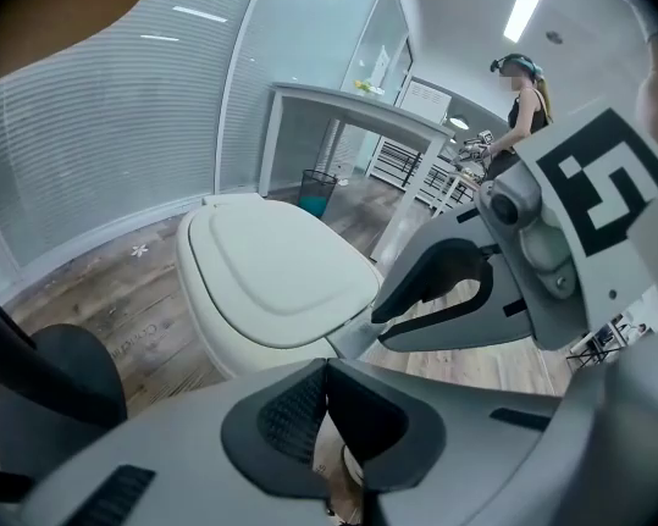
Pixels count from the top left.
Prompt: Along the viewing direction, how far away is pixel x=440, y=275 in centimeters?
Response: I'd say 13.8 cm.

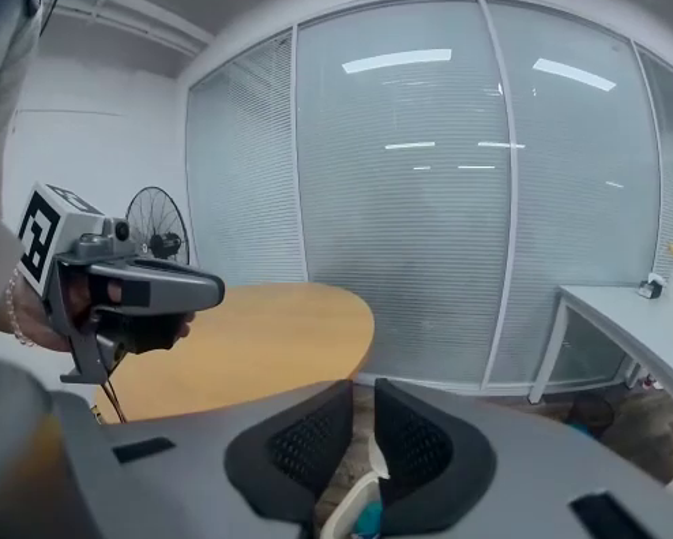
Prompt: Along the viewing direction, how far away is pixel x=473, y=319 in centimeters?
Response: I'd say 91.4 cm.

